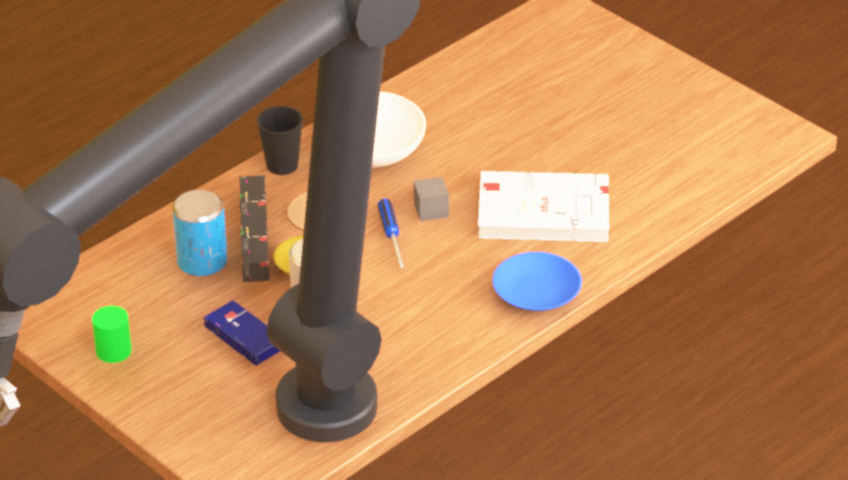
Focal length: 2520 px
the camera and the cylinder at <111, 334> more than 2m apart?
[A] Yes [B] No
[A] Yes

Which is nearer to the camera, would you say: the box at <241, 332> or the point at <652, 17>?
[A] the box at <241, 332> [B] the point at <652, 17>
[A] the box at <241, 332>

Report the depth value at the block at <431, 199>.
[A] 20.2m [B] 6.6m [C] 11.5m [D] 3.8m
[D] 3.8m

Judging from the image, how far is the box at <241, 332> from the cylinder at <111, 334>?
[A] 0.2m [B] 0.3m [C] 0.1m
[A] 0.2m

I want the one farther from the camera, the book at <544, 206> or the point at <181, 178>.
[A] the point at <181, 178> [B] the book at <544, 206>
[A] the point at <181, 178>

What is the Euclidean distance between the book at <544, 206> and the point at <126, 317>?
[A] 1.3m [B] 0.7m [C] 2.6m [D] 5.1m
[B] 0.7m

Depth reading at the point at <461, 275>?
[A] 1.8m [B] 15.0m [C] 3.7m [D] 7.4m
[C] 3.7m

